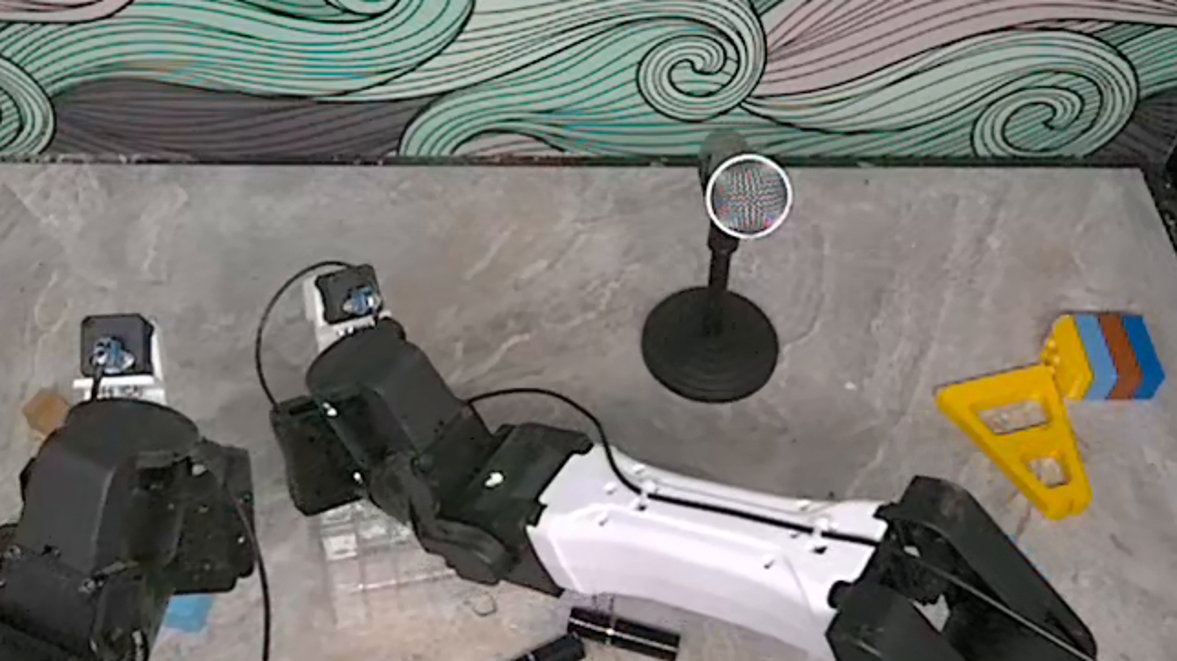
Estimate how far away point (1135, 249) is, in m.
1.19
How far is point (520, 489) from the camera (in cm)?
68.1
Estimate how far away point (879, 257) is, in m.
1.17
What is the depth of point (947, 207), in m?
1.21
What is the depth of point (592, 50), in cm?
119.2
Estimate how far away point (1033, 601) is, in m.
0.57
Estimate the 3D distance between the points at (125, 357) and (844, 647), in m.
0.36
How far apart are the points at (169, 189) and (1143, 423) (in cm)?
85.7
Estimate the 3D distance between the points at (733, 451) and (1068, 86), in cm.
49.5
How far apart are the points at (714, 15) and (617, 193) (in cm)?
18.2
